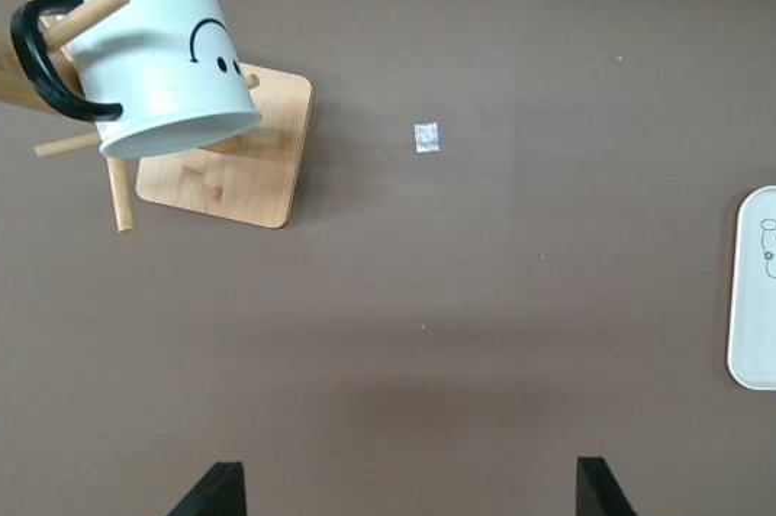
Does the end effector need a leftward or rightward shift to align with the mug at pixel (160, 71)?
I'm going with left.
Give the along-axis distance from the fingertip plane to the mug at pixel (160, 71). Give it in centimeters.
About 15.1 centimeters along the axis.
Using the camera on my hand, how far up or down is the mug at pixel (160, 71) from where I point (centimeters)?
Should be 15.2 centimeters up.
